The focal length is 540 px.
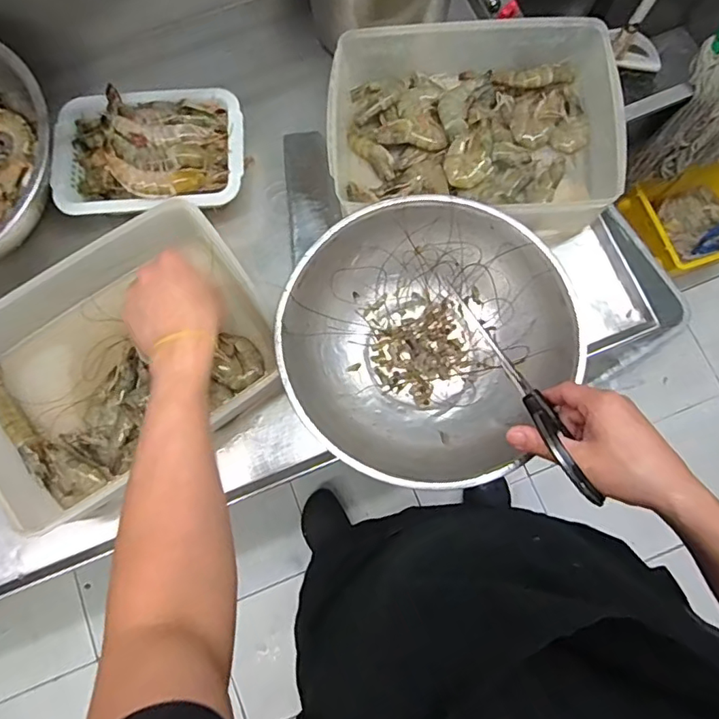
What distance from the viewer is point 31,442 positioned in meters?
0.656

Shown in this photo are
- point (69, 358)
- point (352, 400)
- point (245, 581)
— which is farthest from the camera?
point (245, 581)

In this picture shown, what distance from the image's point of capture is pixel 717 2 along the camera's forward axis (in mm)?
1211

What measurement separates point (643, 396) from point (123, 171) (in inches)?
55.84

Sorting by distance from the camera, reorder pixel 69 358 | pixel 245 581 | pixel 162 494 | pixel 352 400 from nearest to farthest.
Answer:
pixel 162 494
pixel 352 400
pixel 69 358
pixel 245 581

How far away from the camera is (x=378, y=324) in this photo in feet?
2.255

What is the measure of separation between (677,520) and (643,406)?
1.232 meters

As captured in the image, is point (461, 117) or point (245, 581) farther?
point (245, 581)

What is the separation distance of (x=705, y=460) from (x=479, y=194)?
1.249m

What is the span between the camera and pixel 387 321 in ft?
2.257

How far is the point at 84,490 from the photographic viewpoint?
65.0cm

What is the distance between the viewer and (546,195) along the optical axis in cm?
68.1

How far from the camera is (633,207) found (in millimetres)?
1261

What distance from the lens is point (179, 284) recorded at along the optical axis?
0.502 meters

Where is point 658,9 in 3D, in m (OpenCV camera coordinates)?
(0.619, -0.723, 1.075)

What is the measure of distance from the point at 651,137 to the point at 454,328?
665 millimetres

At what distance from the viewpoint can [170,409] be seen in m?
0.445

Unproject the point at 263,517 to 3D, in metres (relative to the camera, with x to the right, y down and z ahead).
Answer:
(-0.243, 0.399, 1.399)

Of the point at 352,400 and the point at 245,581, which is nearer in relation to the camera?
the point at 352,400

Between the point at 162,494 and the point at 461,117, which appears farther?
the point at 461,117

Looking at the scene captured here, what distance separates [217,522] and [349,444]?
0.573 ft

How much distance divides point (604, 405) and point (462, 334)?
0.806 feet

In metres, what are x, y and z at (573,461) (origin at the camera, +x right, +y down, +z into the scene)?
(0.180, 0.085, 0.456)
